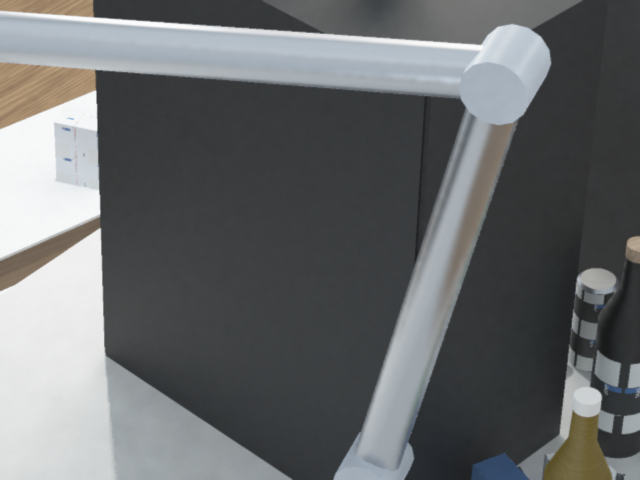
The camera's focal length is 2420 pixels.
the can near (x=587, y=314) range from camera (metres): 3.07
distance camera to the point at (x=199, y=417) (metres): 3.03
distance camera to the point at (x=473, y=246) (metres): 2.48
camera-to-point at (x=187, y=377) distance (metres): 3.01
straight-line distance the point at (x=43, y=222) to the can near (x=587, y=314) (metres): 1.30
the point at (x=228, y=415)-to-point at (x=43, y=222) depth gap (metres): 1.10
